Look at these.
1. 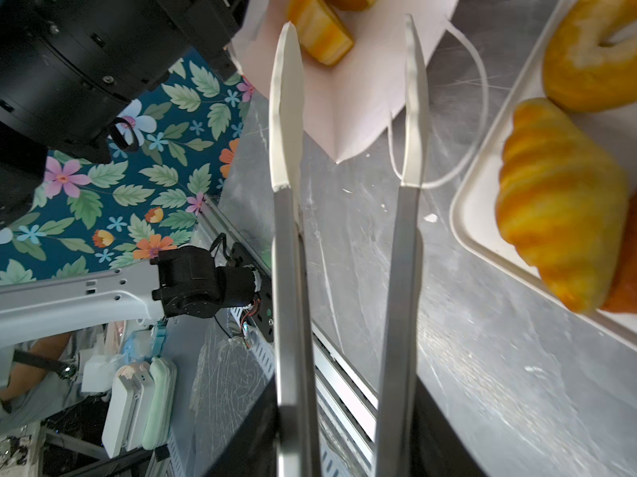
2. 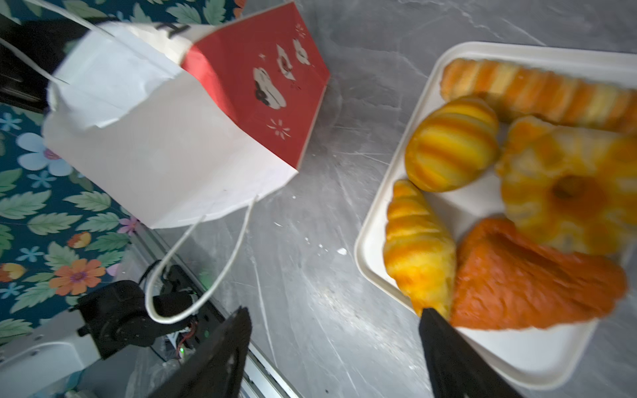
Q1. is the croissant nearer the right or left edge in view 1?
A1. right

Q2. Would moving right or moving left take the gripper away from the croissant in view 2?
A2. left

